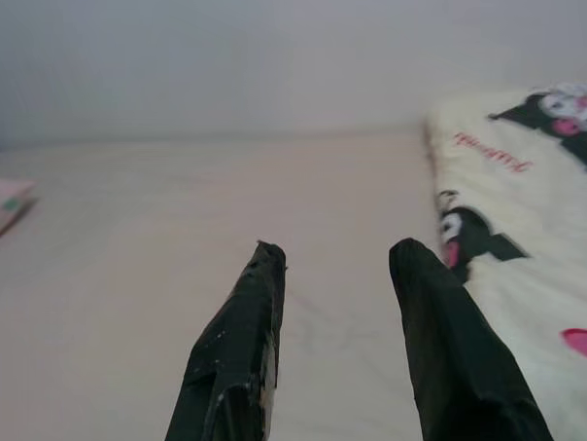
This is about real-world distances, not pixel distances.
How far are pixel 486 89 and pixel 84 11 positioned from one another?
91.9cm

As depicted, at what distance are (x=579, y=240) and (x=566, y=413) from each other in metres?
0.275

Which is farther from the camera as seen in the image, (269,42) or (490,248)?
(269,42)

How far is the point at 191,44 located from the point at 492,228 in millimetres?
739

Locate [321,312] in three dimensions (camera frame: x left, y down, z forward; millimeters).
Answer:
(-41, 132, 577)

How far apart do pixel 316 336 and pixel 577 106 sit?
0.693 metres

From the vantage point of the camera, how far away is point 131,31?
0.898 m

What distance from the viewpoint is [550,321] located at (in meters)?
0.447

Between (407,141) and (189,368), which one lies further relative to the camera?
(407,141)

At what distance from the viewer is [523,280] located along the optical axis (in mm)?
500

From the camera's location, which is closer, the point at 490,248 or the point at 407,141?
the point at 490,248

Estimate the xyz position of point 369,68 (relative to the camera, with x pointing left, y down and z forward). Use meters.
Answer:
(-0.172, -0.341, 0.886)

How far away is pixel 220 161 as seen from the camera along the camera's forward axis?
3.044 ft

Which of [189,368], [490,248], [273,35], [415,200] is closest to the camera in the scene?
[189,368]

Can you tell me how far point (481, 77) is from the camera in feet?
2.852

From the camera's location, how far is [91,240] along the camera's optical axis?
0.778m

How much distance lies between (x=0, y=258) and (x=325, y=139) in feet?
2.381

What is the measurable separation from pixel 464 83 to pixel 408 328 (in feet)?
3.059

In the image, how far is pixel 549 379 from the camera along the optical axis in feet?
1.292

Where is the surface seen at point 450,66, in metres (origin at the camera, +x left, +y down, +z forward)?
(-0.347, -0.339, 0.865)

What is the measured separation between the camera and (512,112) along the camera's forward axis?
2.583 feet

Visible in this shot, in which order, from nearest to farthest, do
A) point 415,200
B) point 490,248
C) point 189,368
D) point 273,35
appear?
point 189,368 → point 490,248 → point 415,200 → point 273,35

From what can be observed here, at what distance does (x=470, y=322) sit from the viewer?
70 mm
